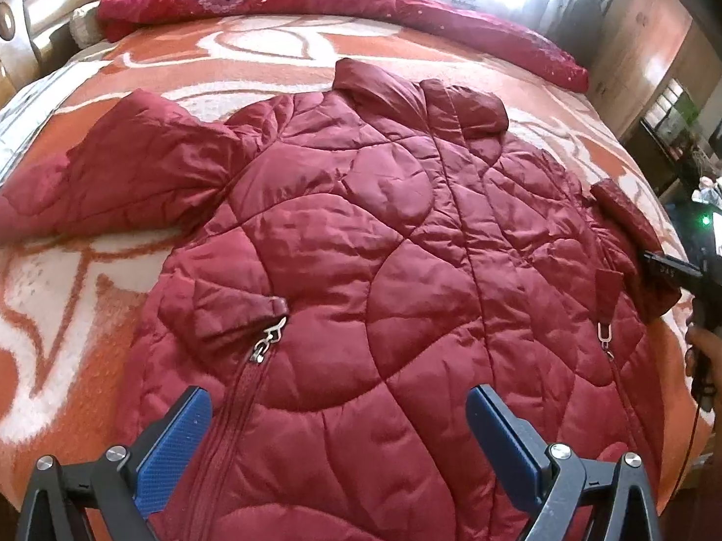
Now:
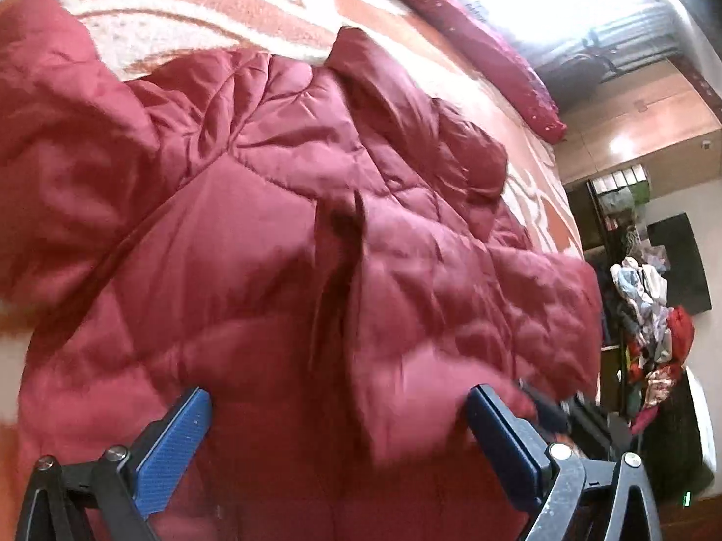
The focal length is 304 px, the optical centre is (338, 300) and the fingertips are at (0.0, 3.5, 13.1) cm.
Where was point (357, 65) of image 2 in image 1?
[350, 80]
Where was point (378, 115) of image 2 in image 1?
[373, 104]
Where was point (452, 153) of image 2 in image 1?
[441, 109]
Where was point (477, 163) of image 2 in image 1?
[464, 109]
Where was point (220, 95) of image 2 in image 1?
[268, 119]
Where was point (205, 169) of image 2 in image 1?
[267, 148]
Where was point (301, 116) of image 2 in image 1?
[319, 117]
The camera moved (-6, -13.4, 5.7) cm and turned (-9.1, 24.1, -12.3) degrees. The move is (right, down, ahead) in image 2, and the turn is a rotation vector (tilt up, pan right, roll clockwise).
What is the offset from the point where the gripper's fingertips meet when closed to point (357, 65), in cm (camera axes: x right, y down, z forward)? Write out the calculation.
Match in image 1: (350, 80)
Lens distortion: too large to triangulate
Estimated depth ~ 20.1 cm
Right of the camera ~ 1.6 cm
Down from the camera ~ -19.9 cm
From the fingertips = (right, down, depth) - fingertips = (1.6, -19.9, 20.1) - (0.0, 3.5, 13.1) = (1.6, -23.4, 7.0) cm
Is that point where the fingertips would close? no
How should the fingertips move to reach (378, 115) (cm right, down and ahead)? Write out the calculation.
Match in image 1: (373, 104)
Lens distortion: too large to triangulate
Estimated depth ~ 21.3 cm
Right of the camera ~ 3.2 cm
Down from the camera ~ -15.0 cm
From the fingertips = (right, down, depth) - fingertips = (3.2, -15.0, 21.3) - (0.0, 3.5, 13.1) = (3.2, -18.5, 8.2) cm
Is that point where the fingertips would close? no
